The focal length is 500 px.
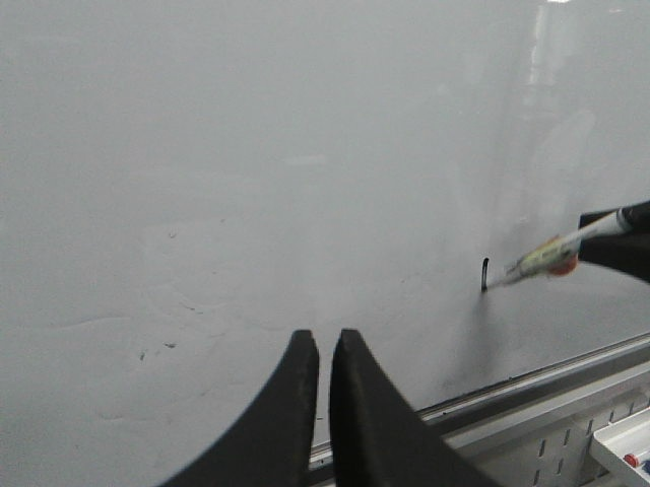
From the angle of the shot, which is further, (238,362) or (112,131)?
(238,362)

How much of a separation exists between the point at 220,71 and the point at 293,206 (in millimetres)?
95

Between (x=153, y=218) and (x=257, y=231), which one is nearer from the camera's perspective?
(x=153, y=218)

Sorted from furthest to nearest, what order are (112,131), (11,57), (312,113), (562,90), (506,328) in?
(506,328) > (562,90) > (312,113) > (112,131) > (11,57)

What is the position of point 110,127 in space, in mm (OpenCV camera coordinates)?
(-115, -51, 268)

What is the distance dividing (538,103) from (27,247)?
37.1 centimetres

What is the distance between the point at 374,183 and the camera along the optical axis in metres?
0.35

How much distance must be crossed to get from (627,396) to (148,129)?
644 mm

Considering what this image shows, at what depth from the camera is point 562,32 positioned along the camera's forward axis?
1.297 ft

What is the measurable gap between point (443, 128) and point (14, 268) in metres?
0.29

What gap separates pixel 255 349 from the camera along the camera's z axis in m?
0.35

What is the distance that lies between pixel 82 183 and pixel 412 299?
9.92 inches

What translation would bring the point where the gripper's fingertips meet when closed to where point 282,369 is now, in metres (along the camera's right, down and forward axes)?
(-0.007, -0.007, -0.026)

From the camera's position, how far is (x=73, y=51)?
0.25m

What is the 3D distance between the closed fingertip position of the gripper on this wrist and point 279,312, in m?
0.24

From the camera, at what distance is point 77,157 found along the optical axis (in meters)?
0.27

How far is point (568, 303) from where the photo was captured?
0.50 metres

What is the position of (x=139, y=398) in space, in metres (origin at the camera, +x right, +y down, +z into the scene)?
(-0.118, 0.111, 0.319)

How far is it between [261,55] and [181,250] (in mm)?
125

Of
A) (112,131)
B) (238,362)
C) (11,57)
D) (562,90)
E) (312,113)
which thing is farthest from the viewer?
(562,90)

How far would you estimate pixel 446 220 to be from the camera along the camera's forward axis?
0.39 meters

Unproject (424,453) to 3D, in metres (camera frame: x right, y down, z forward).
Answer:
(0.013, 0.031, 0.068)

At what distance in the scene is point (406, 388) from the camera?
0.43 meters

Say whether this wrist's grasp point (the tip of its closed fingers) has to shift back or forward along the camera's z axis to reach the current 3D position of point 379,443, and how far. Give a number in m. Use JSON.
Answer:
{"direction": "back", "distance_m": 0.046}

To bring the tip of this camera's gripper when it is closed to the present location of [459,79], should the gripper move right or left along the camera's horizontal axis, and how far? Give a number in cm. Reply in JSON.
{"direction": "right", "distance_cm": 9.7}

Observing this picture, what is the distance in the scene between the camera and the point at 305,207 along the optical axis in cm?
33.4
